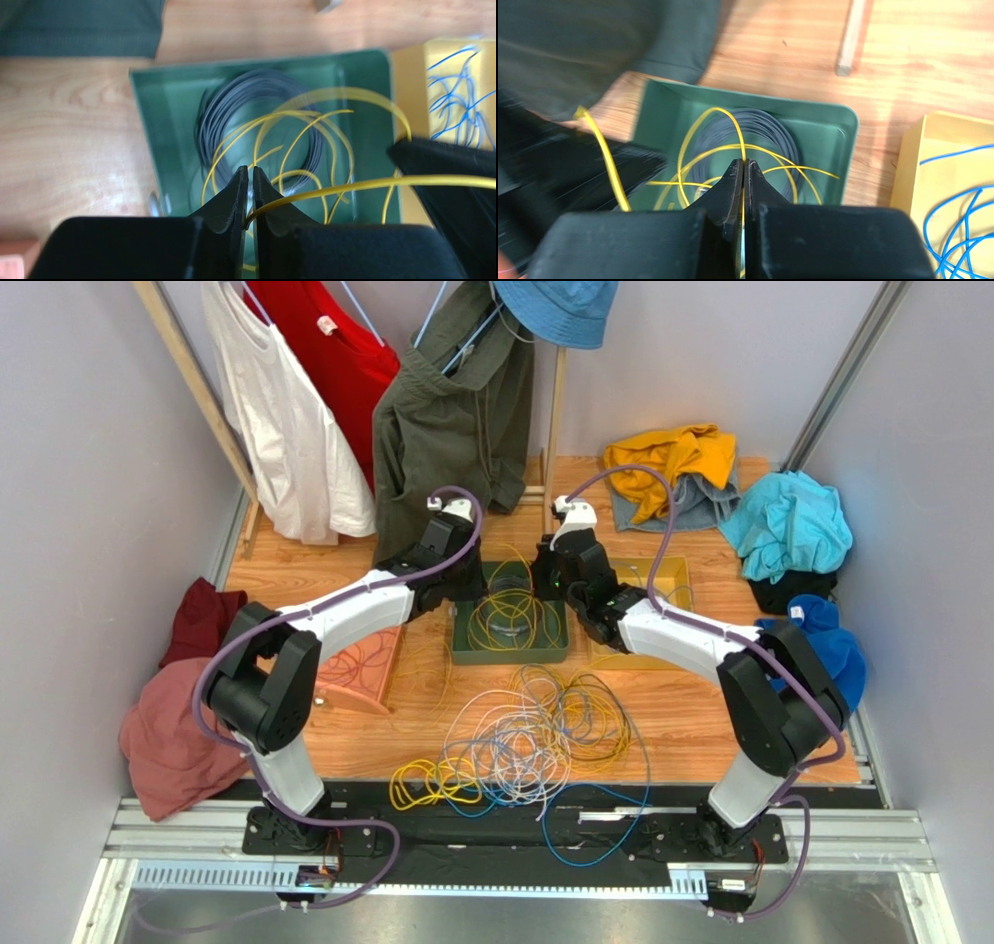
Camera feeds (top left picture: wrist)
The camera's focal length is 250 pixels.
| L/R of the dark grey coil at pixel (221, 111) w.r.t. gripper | Left. |
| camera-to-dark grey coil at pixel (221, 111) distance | 21.2 centimetres. |
